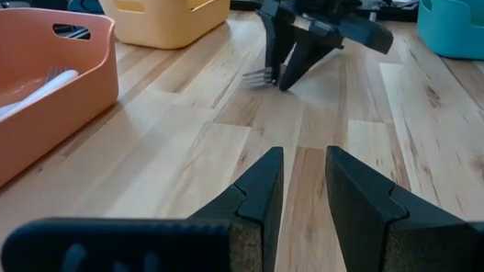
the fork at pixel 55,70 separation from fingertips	0.33 m
